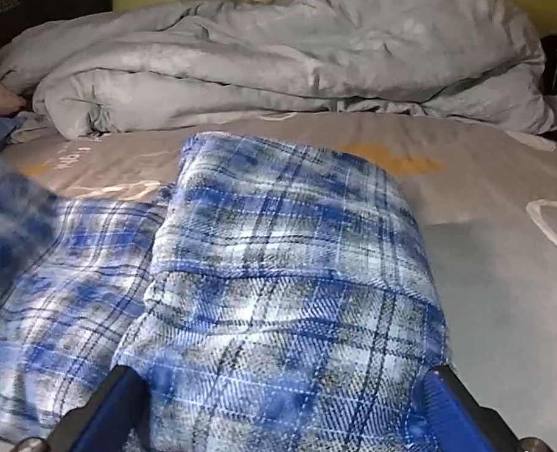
Question: Quick one: the grey bed sheet located at (x=528, y=330) nearer the lens than the rumpled grey duvet located at (x=315, y=50)?
Answer: yes

Question: Is pixel (x=350, y=373) further away from the camera than pixel (x=332, y=92)?
Answer: no

Question: In this image, which is closer: pixel (x=203, y=233) or pixel (x=235, y=372)? Use a full sentence.
Answer: When pixel (x=203, y=233) and pixel (x=235, y=372) are compared by distance to the camera, the closer is pixel (x=235, y=372).

Question: Quick one: depth of pixel (x=412, y=42)? Use a full sentence.
Answer: In this image, the depth of pixel (x=412, y=42) is roughly 549 mm.

Question: what depth is pixel (x=309, y=72) at
Use a full sentence.
Answer: The estimated depth of pixel (x=309, y=72) from the camera is 592 mm.

Question: How far is pixel (x=139, y=370) from where the picture was taken? Tell me briefly.
Answer: Measured from the camera, pixel (x=139, y=370) is 110 mm away.

Question: I need the actual distance from the rumpled grey duvet located at (x=315, y=50) to the grey bed sheet located at (x=528, y=330), not the on-screen one. Use a full sentence.
Answer: The vector from the rumpled grey duvet located at (x=315, y=50) to the grey bed sheet located at (x=528, y=330) has a length of 585 mm.

